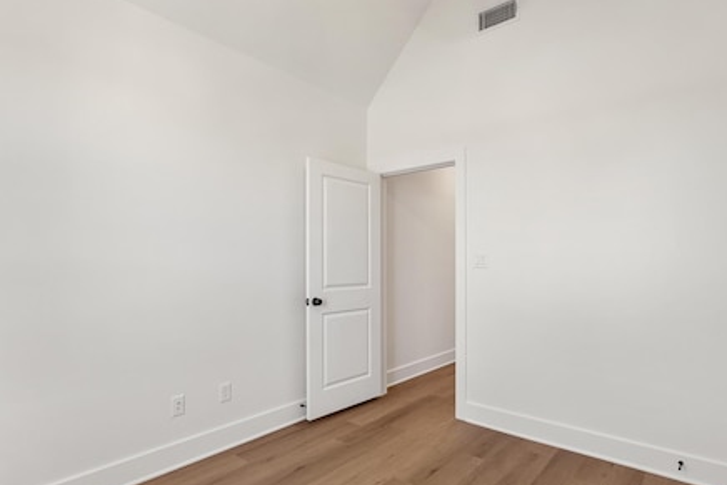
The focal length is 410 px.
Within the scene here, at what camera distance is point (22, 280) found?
2.13m

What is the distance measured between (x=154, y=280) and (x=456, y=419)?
2.40 metres

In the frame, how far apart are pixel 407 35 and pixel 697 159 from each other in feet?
8.13

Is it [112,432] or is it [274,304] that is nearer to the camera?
[112,432]

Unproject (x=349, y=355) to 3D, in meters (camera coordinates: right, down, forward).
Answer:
(-0.11, 0.98, 3.49)

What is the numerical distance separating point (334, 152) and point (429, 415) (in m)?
2.38

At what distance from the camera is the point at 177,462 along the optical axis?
259cm

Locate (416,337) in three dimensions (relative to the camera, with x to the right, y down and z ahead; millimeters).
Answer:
(594, 1058, 4444)

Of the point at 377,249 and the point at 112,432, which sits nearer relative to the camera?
the point at 112,432

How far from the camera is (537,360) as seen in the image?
9.24ft

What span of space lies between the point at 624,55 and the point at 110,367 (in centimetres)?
360

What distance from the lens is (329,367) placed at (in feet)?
10.9

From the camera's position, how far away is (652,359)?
2346 mm

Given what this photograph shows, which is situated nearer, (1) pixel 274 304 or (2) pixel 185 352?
(2) pixel 185 352

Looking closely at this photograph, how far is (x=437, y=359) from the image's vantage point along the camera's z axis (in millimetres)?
4690

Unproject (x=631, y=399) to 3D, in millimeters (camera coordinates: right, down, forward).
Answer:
(1668, 977, 2406)

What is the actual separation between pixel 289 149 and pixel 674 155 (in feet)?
8.56

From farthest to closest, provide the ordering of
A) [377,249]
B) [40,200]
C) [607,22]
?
1. [377,249]
2. [607,22]
3. [40,200]

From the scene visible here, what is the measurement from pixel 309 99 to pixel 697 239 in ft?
9.51

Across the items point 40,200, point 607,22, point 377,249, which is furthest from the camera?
point 377,249

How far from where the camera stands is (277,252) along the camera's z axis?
322cm

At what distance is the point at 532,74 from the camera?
9.63ft

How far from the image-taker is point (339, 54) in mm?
3476
